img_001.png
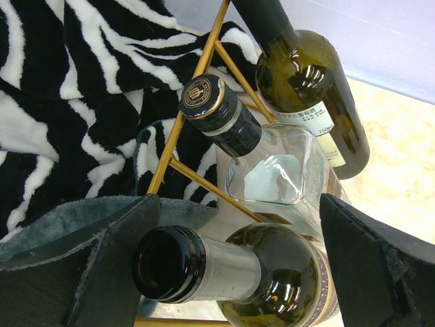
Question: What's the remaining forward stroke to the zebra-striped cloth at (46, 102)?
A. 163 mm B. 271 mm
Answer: A

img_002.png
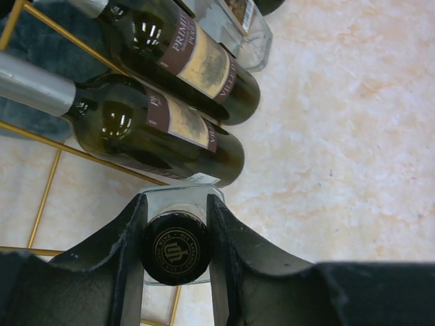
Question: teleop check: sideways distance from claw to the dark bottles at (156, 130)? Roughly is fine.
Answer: Left: 17 mm

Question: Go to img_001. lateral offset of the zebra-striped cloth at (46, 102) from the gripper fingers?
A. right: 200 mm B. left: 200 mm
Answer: B

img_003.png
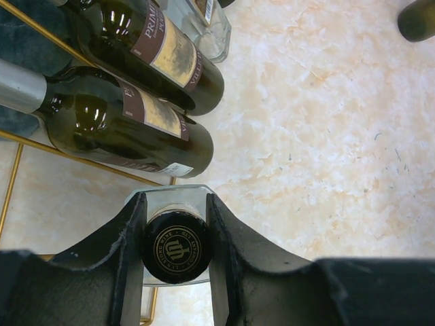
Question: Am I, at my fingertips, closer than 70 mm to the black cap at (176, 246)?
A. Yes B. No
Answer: A

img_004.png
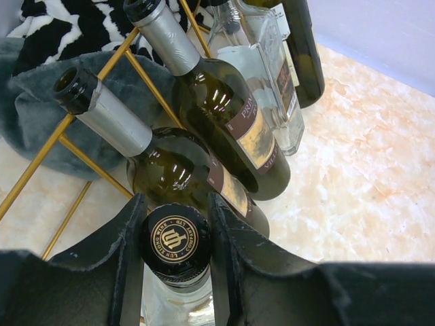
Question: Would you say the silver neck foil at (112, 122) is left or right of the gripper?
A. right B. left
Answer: B

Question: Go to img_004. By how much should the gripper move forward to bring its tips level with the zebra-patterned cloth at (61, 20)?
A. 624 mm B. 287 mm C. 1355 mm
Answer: B

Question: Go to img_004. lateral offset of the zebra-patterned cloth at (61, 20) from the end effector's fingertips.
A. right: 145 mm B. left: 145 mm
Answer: B

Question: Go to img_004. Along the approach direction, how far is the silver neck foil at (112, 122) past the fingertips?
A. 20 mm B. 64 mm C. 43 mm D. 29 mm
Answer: B

